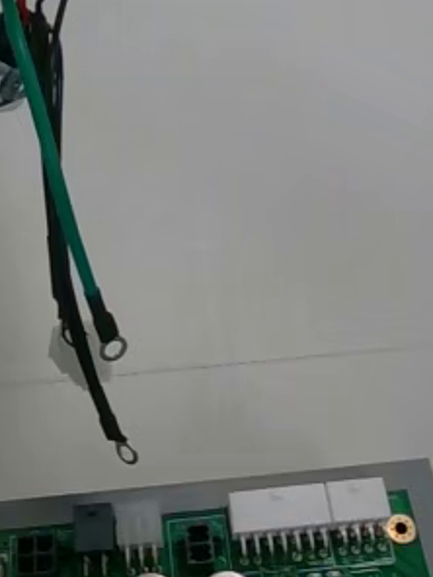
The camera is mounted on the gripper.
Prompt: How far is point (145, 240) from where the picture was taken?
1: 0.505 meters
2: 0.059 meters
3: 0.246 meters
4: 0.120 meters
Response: 1

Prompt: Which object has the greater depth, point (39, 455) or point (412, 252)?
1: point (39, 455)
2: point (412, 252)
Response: 2

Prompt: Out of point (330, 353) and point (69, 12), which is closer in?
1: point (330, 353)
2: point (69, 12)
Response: 1

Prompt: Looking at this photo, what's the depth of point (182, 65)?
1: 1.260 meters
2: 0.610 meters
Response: 2

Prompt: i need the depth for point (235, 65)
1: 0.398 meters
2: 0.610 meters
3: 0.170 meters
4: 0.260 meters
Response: 2

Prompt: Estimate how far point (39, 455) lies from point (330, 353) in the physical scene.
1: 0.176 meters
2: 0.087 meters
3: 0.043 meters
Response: 1

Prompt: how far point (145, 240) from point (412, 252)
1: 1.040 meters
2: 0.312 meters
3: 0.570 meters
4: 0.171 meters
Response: 4

